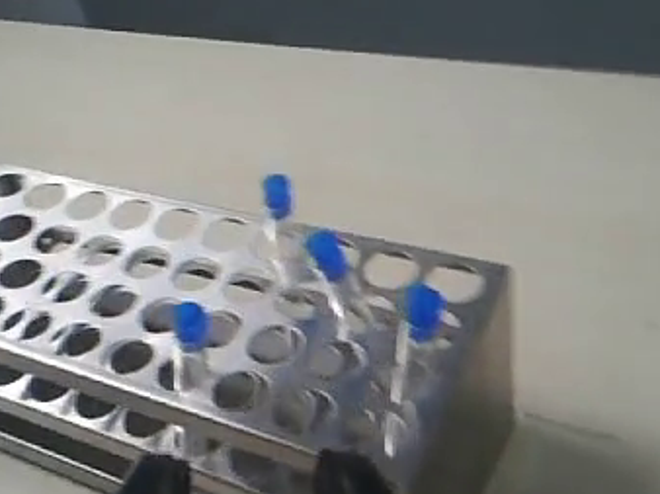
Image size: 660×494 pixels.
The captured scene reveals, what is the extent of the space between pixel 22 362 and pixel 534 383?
0.228 metres

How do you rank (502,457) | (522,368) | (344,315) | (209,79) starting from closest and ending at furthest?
(344,315)
(502,457)
(522,368)
(209,79)

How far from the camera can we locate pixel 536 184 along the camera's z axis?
0.567 meters

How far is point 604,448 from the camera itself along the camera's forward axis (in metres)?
0.415

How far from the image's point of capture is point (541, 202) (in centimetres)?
55.3

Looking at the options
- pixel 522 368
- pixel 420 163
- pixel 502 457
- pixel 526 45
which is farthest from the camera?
pixel 526 45

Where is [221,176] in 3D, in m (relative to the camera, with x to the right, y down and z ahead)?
(-0.070, -0.045, 0.616)

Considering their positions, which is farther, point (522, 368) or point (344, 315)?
point (522, 368)

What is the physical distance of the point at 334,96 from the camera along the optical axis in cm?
67.7

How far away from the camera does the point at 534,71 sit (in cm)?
66.9

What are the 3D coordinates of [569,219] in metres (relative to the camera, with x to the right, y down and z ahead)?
(0.130, -0.015, 0.538)

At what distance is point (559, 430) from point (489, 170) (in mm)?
201

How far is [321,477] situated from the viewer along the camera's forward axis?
0.361 ft

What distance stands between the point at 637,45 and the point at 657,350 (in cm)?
54.6

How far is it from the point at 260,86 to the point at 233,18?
485mm

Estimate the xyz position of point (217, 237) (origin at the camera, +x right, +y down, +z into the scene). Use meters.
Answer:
(-0.050, -0.004, 0.429)

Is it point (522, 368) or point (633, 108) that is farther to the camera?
point (633, 108)

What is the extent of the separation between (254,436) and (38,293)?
0.131 meters

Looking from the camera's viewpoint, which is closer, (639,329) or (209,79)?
(639,329)

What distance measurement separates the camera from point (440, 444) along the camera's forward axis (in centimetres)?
33.4

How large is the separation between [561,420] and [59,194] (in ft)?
0.867

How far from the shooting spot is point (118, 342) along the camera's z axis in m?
0.374

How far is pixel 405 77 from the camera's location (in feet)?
2.250
